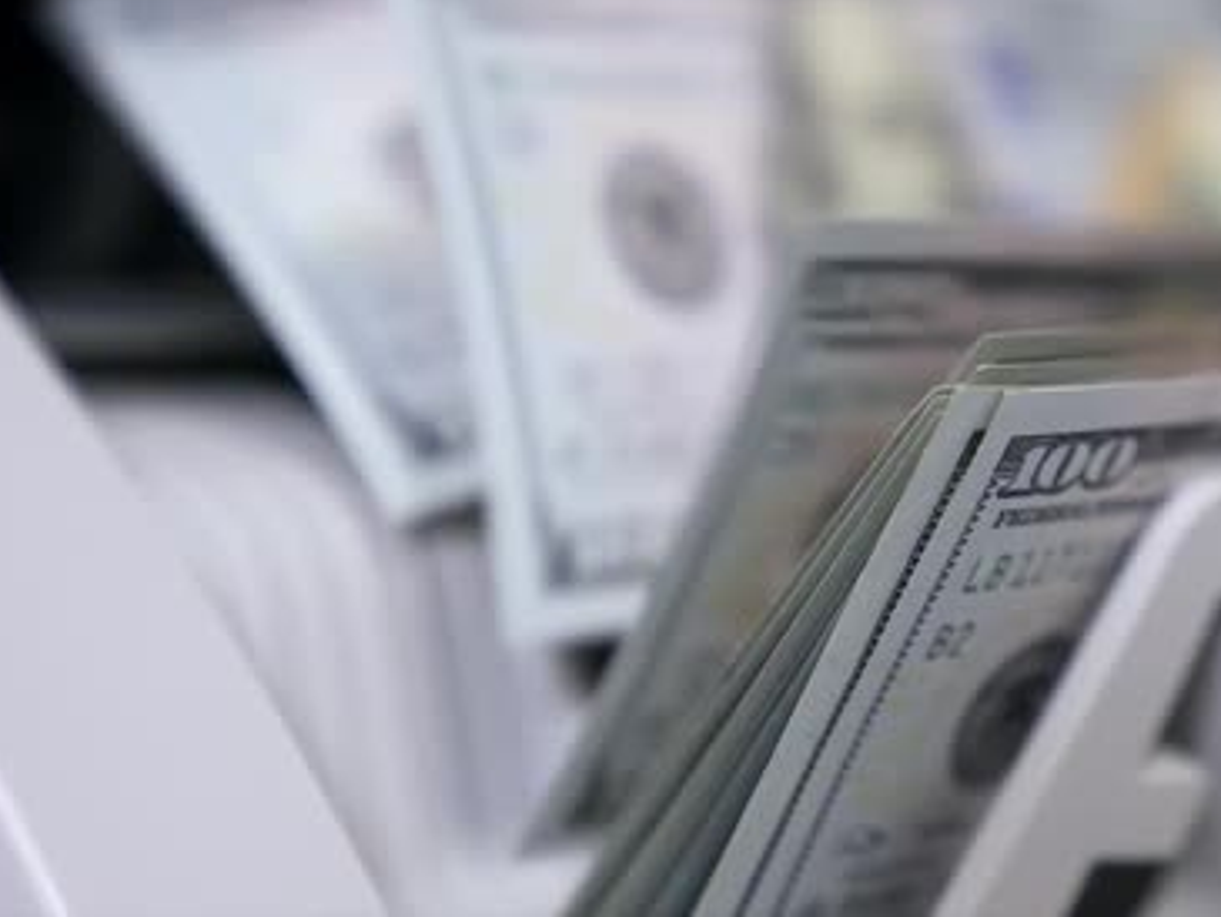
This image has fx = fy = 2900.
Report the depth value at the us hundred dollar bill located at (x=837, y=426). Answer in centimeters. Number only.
27.7

